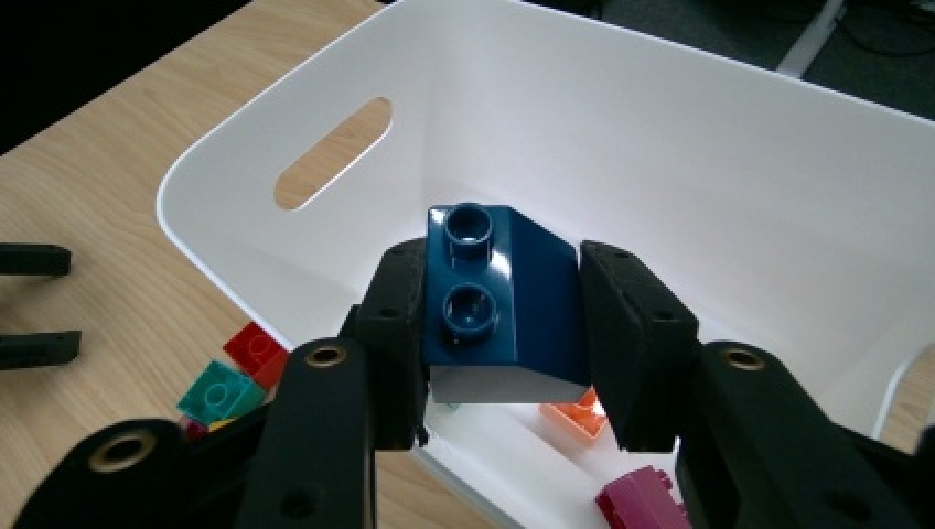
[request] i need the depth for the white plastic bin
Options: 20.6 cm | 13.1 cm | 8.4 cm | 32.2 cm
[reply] 20.6 cm
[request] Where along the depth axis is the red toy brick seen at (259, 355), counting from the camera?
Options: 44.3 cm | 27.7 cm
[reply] 27.7 cm
